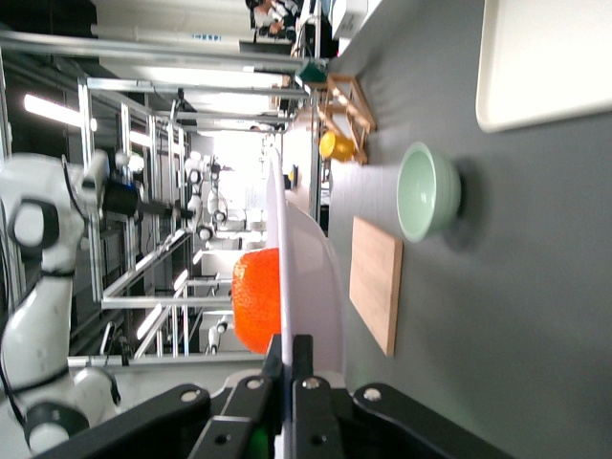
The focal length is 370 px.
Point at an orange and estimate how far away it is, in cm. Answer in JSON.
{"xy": [256, 298], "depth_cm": 20.7}
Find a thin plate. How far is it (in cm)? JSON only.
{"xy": [311, 258], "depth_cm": 18.5}
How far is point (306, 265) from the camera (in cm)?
18.1
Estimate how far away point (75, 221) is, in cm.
71.0
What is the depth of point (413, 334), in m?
0.65
